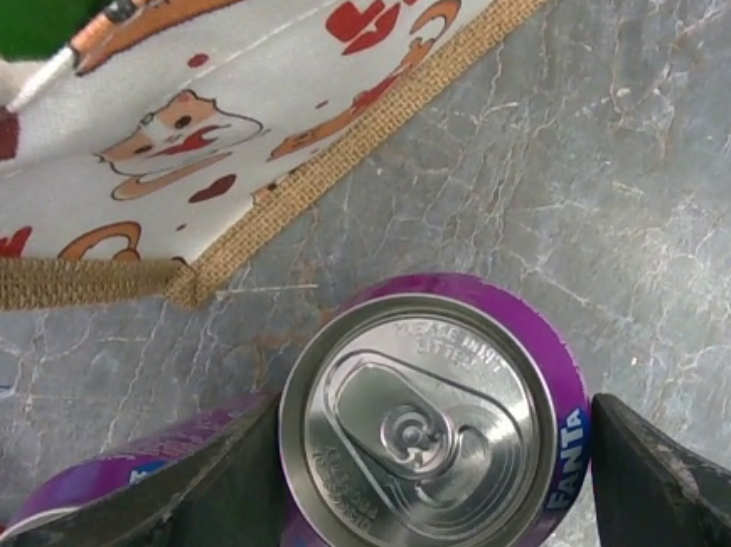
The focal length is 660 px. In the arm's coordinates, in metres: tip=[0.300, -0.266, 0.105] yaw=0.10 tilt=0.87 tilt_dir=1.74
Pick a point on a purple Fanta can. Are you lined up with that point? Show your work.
Purple Fanta can: at (435, 413)
Going straight down, the gripper lands at: (441, 408)
Error right in the picture ≈ 0.001 m
Error up in the picture ≈ 0.003 m
Picture right, in the arm's axes = (cos(yaw), sin(yaw)) = (cos(0.10), sin(0.10)) = (0.995, 0.100)
Picture up, in the arm's axes = (-sin(yaw), cos(yaw)) = (-0.100, 0.995)
Move = error right * picture right + error up * picture up = 0.001 * (0.995, 0.100) + 0.003 * (-0.100, 0.995) = (0.001, 0.003) m
Goal = tip + move = (0.300, -0.266) + (0.001, 0.003) = (0.301, -0.263) m
Distance to move = sqrt(0.001^2 + 0.003^2) = 0.003 m
Lined up (within 0.02 m)? 0.003 < 0.02, so yes
